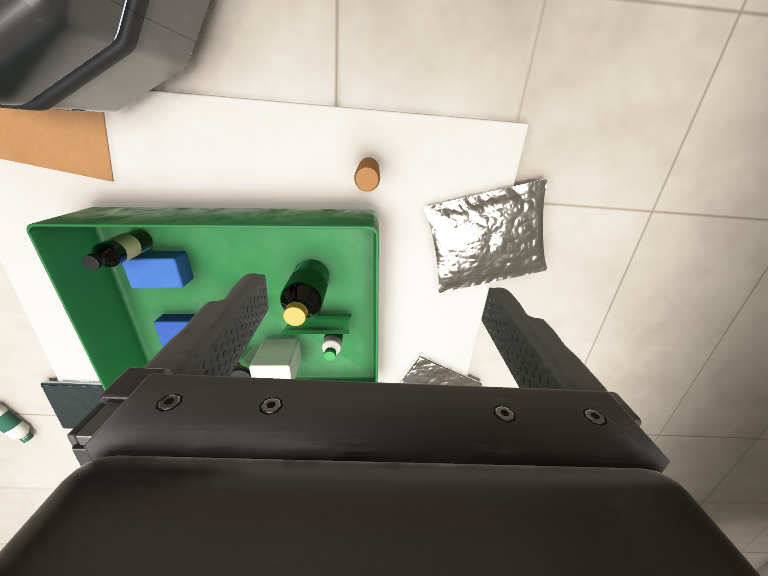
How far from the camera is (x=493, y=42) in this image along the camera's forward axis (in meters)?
0.49

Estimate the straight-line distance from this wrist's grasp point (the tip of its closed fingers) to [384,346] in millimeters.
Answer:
575

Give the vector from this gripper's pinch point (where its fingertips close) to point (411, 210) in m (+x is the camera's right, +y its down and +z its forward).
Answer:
(0.054, -0.148, 0.427)

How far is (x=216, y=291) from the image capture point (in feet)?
2.12

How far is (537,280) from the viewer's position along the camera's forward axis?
26.37 inches

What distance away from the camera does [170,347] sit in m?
0.10

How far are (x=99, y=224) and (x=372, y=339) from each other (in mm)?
504

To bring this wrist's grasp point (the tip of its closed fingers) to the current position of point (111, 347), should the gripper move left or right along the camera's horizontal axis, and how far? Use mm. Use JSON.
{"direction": "left", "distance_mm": 524}

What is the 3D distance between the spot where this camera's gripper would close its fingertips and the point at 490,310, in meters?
0.06

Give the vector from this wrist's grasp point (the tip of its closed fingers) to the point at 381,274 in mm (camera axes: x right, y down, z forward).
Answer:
(-2, -32, 482)

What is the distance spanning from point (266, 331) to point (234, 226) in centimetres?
28.8

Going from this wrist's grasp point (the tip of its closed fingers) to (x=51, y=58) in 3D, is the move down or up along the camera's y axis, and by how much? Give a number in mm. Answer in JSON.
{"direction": "up", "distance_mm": 229}

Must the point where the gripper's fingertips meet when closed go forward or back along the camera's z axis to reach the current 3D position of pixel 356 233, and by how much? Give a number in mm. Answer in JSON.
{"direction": "forward", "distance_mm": 437}

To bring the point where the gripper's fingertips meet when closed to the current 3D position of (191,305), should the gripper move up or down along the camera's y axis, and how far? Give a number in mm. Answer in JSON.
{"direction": "down", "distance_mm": 31}

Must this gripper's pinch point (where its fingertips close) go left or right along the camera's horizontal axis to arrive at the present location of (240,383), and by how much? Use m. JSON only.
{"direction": "left", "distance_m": 0.030}

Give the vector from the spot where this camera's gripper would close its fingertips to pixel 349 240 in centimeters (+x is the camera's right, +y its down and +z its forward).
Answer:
(-6.2, -9.5, 44.3)

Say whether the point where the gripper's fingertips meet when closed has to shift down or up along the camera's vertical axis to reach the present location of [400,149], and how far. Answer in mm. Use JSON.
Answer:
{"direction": "up", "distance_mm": 241}

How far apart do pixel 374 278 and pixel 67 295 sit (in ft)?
1.70

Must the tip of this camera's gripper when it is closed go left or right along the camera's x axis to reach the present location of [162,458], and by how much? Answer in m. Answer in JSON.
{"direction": "left", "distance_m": 0.036}

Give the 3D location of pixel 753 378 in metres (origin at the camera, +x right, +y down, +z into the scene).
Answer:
(0.932, 0.228, 0.807)
